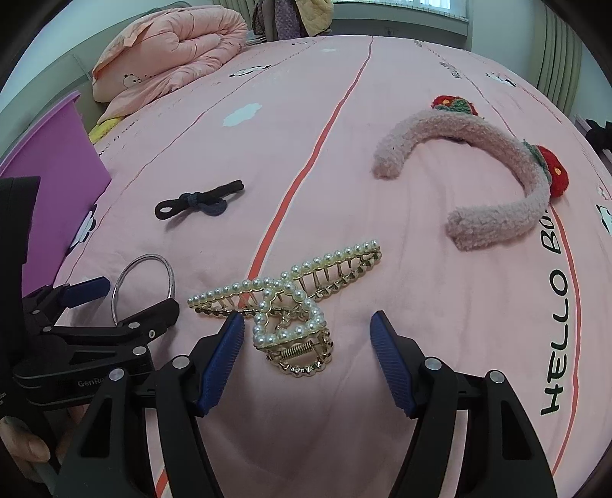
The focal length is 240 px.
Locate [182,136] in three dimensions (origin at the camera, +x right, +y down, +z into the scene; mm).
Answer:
(-197, -196, 293)

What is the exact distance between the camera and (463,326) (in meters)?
0.104

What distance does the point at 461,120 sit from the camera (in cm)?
16.7

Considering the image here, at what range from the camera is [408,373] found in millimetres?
71

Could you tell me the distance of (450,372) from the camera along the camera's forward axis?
0.218 ft

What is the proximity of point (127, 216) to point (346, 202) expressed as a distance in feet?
0.778

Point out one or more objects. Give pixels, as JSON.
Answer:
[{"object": "fluffy pink headband", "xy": [536, 184]}]

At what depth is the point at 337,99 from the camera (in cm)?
27.0

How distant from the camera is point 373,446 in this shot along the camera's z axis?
0.272 ft

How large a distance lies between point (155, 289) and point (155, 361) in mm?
55

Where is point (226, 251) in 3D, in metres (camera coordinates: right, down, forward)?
(-0.055, -0.006, 0.153)

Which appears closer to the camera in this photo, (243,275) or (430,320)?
(430,320)

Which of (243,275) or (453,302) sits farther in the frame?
(243,275)

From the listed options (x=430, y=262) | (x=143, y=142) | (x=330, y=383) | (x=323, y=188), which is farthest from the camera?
(x=143, y=142)

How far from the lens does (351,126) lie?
8.62 inches

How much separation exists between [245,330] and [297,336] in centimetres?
4.5

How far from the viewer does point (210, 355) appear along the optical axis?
81 mm
